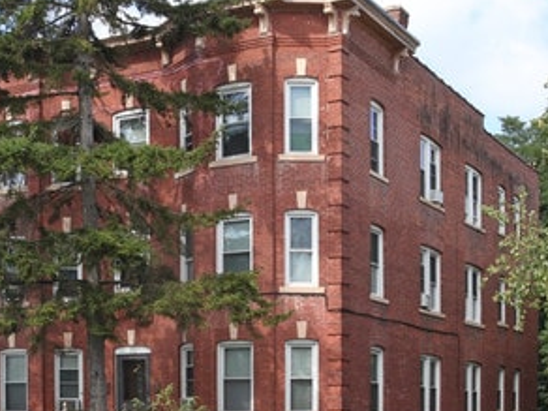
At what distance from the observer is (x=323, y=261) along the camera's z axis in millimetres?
24995

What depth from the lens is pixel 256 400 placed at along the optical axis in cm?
2481

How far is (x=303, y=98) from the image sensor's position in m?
25.5

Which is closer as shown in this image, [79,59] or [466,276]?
[79,59]

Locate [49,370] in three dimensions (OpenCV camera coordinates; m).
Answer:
(-5.67, 4.18, 28.85)

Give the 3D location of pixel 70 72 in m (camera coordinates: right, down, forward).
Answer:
(-3.76, -2.46, 21.17)

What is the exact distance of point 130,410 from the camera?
25219 mm

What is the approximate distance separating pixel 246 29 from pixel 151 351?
7.88 m

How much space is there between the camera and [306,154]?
994 inches

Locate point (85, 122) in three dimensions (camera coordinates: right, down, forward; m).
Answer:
(-3.61, -1.58, 21.96)

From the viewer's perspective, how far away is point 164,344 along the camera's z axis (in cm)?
2661

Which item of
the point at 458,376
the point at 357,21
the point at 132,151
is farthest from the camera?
the point at 458,376

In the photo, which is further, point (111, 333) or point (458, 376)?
point (458, 376)

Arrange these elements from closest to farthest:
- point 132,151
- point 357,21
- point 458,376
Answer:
point 132,151, point 357,21, point 458,376

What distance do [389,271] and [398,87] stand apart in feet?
15.3

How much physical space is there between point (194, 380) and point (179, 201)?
415cm

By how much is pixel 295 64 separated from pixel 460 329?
11.4 m

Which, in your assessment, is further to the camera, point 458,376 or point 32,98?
point 458,376

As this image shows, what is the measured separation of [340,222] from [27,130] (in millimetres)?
7319

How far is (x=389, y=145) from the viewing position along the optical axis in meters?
28.1

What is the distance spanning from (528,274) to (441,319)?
568 inches

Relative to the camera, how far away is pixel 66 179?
20777 millimetres

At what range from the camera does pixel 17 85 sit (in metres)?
30.2
